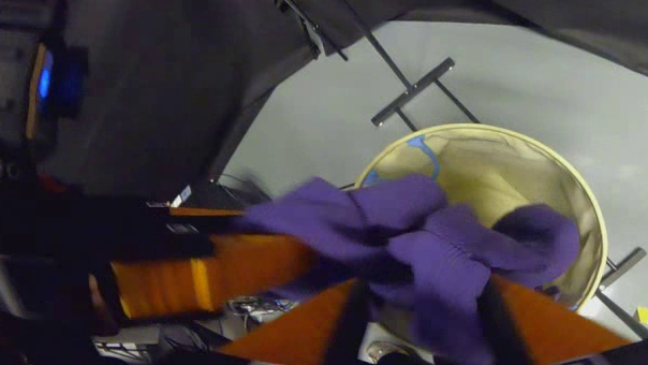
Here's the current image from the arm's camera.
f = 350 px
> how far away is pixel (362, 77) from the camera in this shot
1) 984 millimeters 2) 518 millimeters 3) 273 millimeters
1
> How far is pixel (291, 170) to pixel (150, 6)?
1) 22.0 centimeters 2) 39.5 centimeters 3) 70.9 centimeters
3
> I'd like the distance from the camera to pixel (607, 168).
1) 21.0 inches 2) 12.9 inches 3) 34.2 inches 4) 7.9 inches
1
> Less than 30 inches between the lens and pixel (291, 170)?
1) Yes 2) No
2
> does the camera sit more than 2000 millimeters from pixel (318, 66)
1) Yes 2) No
2
